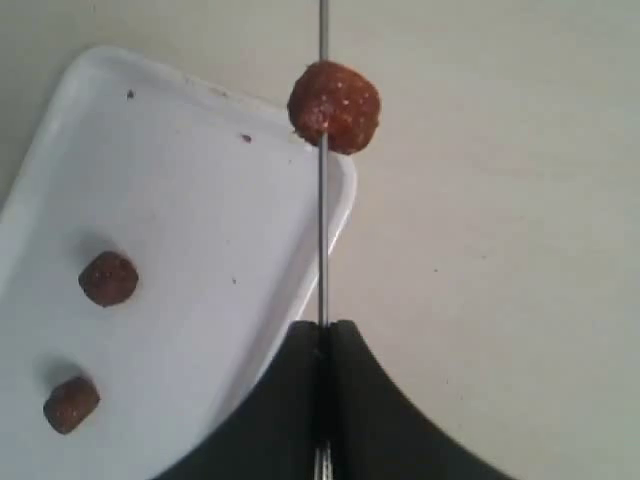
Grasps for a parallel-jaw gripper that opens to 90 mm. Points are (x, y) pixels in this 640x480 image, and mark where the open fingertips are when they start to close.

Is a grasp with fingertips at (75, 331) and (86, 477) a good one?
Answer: Yes

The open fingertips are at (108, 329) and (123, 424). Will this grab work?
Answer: No

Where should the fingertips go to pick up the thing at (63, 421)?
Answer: [[72, 356], [87, 451]]

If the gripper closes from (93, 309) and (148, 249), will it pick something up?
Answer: Yes

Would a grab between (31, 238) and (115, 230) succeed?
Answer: No

